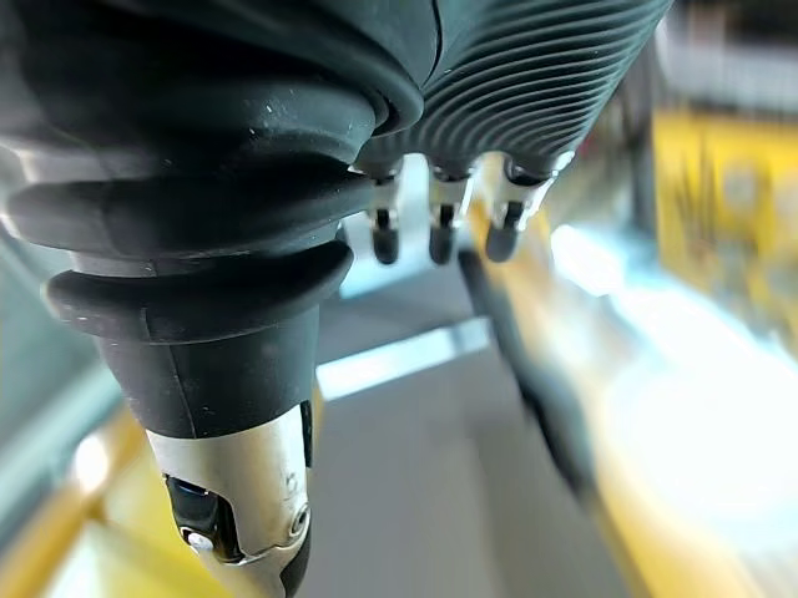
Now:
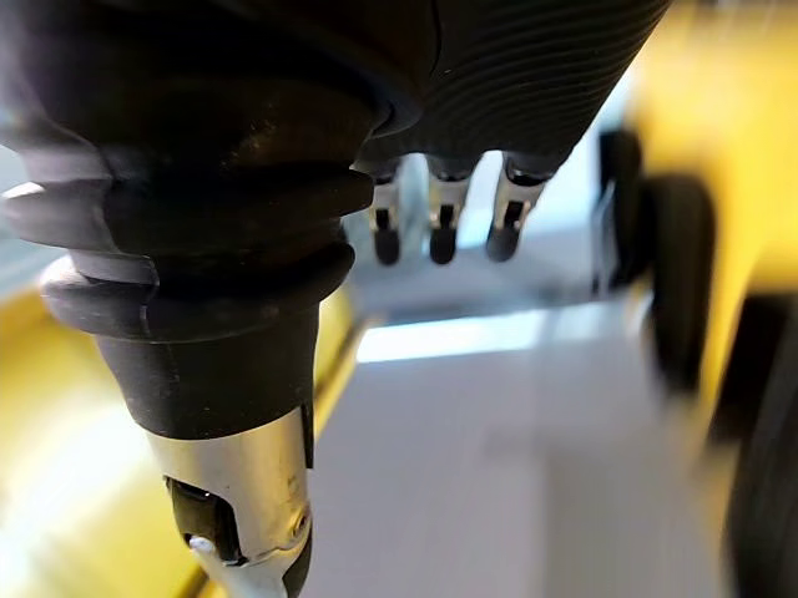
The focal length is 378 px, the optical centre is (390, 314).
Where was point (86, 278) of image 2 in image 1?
on the gripper
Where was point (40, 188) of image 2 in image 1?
on the gripper
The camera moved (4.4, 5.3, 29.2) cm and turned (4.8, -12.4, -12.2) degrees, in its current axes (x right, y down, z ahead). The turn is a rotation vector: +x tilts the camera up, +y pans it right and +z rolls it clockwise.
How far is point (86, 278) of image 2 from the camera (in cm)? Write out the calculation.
In image 1: it moves with the camera, so can't triangulate
Depth by eye: about 6.2 cm
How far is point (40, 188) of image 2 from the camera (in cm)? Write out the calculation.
In image 1: it moves with the camera, so can't triangulate
Depth by eye: about 5.5 cm
